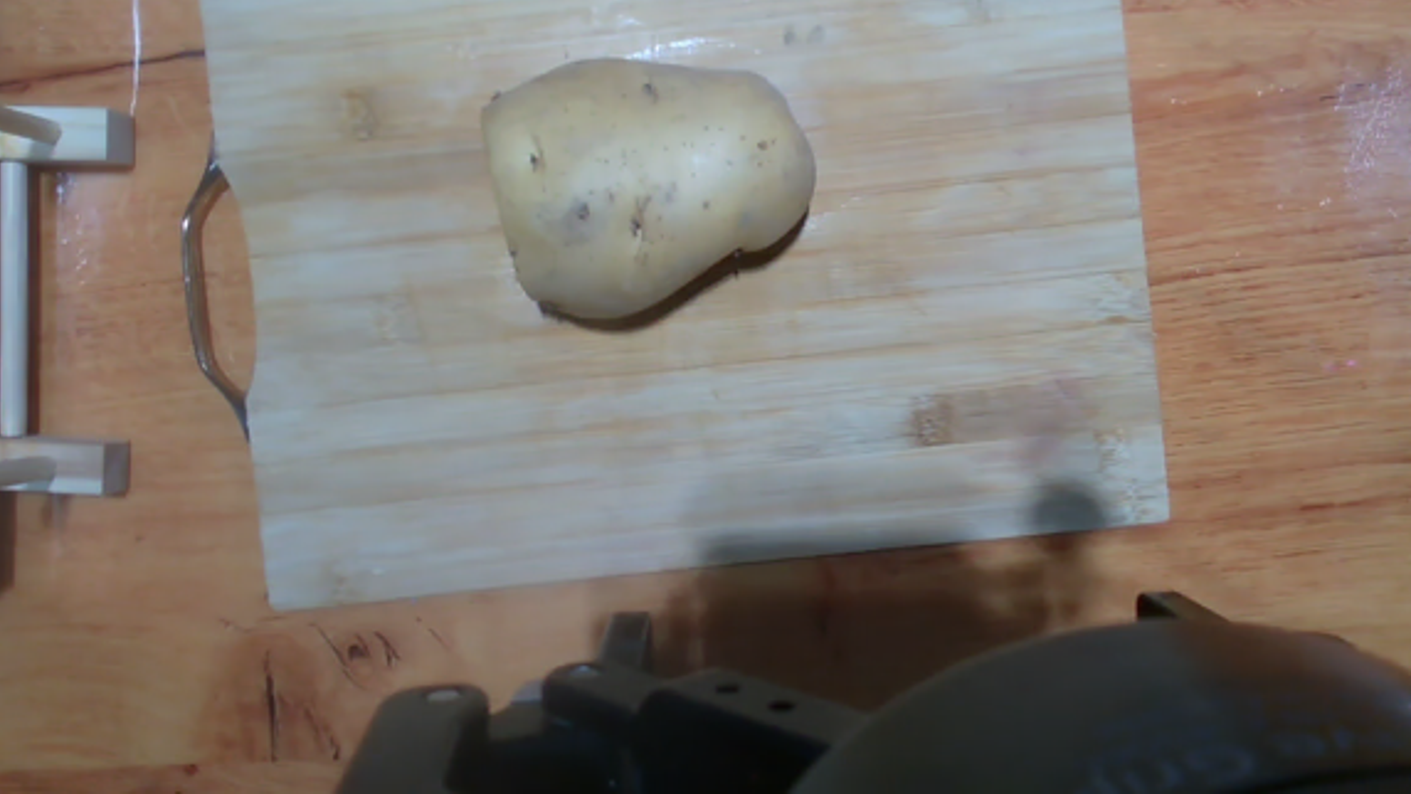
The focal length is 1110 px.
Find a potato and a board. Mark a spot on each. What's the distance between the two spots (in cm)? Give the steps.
Potato: pixel (647, 154), depth ≈ 34.8 cm
Board: pixel (889, 398), depth ≈ 41.1 cm
Difference in the image plane ≈ 11.7 cm
Depth difference = 41.1 − 34.8 = 6.3 cm
Straight-line distance = √(difference in the image plane² + depth difference²) = √(11.7² + 6.3²) = 13.3 cm
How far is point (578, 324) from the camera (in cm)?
41.0
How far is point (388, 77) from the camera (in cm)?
40.8
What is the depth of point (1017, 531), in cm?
41.4
